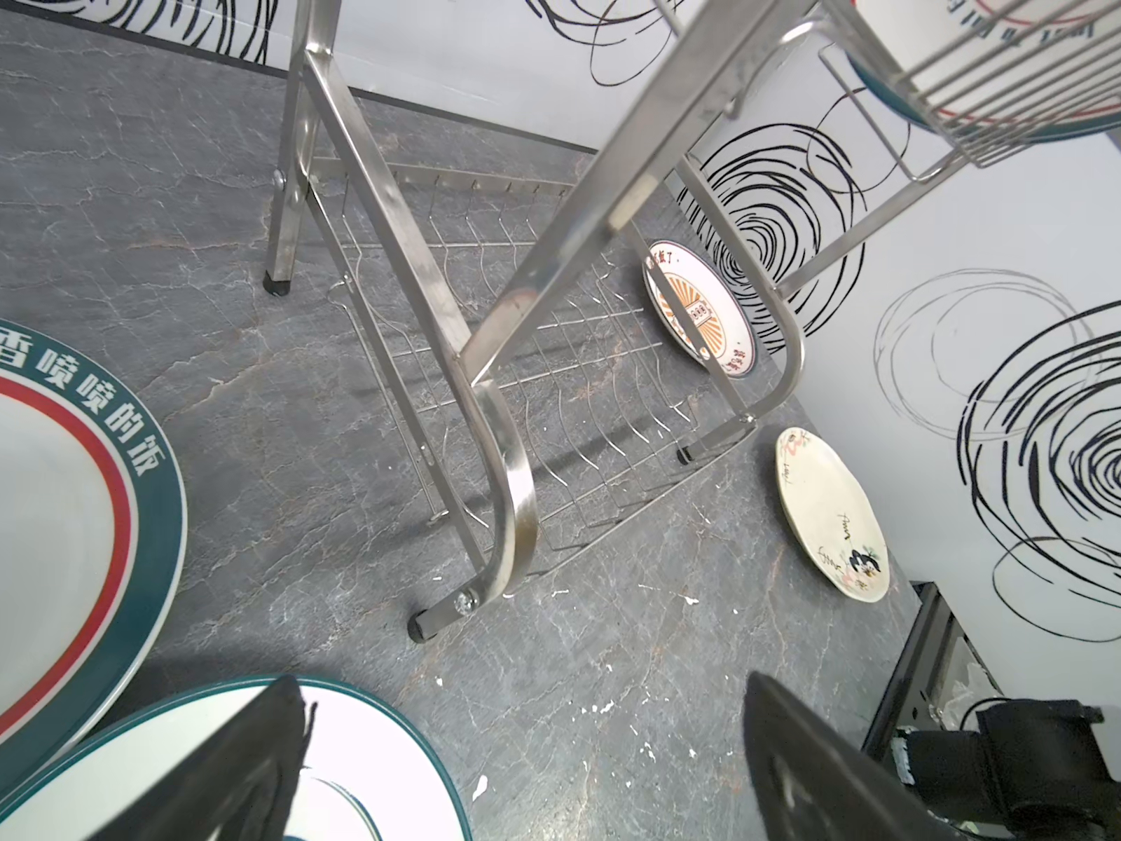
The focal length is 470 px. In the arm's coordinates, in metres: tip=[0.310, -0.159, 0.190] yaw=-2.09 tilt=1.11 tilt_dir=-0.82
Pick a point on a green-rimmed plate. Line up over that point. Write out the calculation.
Green-rimmed plate: at (24, 497)
Where the gripper would land: (337, 729)
Gap right in the picture ≈ -0.143 m
Gap up in the picture ≈ 0.079 m
Picture right, in the arm's axes = (cos(yaw), sin(yaw)) = (cos(-2.09), sin(-2.09)) = (-0.496, -0.868)
Picture up, in the arm's axes = (-sin(yaw), cos(yaw)) = (0.868, -0.496)
Move = gap right * picture right + gap up * picture up = -0.143 * (-0.496, -0.868) + 0.079 * (0.868, -0.496) = (0.139, 0.085) m
New position = tip + move = (0.310, -0.159) + (0.139, 0.085) = (0.449, -0.074) m
Length of the move = sqrt(0.139^2 + 0.085^2) = 0.163 m
Lined up before the move (within 0.02 m)? 0.163 >= 0.02, so no
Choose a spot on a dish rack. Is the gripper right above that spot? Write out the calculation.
Dish rack: at (553, 410)
Where the gripper would land: (337, 729)
Gap right in the picture ≈ 0.138 m
Gap up in the picture ≈ 0.220 m
Picture right, in the arm's axes = (cos(yaw), sin(yaw)) = (cos(-2.09), sin(-2.09)) = (-0.496, -0.868)
Picture up, in the arm's axes = (-sin(yaw), cos(yaw)) = (0.868, -0.496)
Move = gap right * picture right + gap up * picture up = 0.138 * (-0.496, -0.868) + 0.220 * (0.868, -0.496) = (0.123, -0.229) m
New position = tip + move = (0.310, -0.159) + (0.123, -0.229) = (0.433, -0.388) m
Length of the move = sqrt(0.123^2 + (-0.229)^2) = 0.260 m
Lined up (within 0.02 m)? 0.260 >= 0.02, so no
